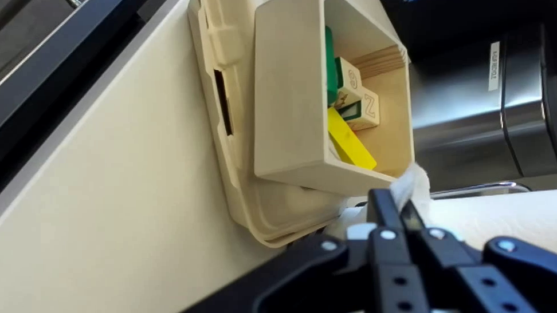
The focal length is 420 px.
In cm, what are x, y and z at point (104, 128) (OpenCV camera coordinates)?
(-11.7, -1.9, 29.5)

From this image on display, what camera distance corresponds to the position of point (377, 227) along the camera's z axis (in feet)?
0.430

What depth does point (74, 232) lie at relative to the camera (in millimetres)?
265

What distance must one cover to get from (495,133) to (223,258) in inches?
15.21

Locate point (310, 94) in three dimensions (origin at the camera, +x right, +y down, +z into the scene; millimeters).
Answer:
(21, -41, 277)

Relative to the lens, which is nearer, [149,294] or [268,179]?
[149,294]

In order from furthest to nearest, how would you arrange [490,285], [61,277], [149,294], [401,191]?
[149,294] → [61,277] → [401,191] → [490,285]

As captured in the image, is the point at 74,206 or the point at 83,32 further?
the point at 83,32

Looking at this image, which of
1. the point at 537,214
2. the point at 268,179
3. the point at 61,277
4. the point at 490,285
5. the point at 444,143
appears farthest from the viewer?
the point at 444,143

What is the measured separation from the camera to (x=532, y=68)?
54.2 centimetres

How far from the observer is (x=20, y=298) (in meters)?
0.236

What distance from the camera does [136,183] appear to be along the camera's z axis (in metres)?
0.304

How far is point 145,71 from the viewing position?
330 mm

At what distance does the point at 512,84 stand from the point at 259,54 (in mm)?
394

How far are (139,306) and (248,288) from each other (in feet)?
0.711

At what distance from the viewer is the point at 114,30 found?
0.326 m

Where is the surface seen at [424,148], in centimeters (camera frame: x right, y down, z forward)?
(20.9, -1.2, 59.0)

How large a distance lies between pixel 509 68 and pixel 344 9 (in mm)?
364

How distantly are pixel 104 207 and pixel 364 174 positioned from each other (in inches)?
6.90

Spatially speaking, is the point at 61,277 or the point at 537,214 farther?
the point at 537,214

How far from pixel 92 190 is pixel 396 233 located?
219 millimetres

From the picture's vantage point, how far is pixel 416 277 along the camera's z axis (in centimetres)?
9.5

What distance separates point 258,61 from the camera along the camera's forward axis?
1.042 feet
